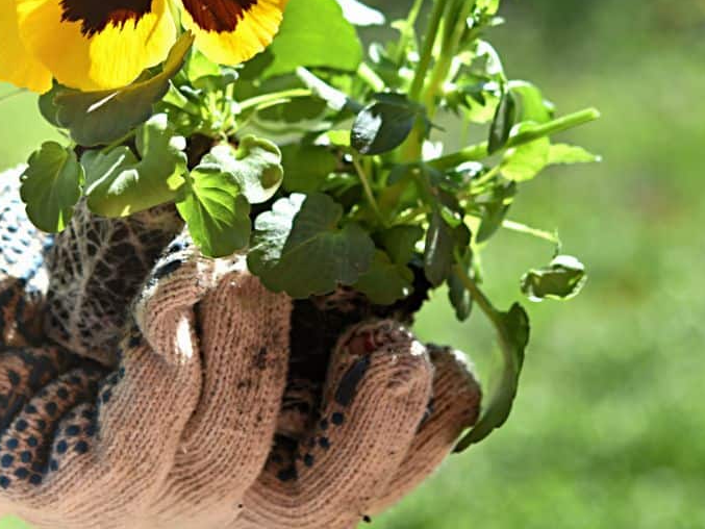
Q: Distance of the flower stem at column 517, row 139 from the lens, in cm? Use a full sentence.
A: The flower stem at column 517, row 139 appears at a camera distance of 51.5 centimeters.
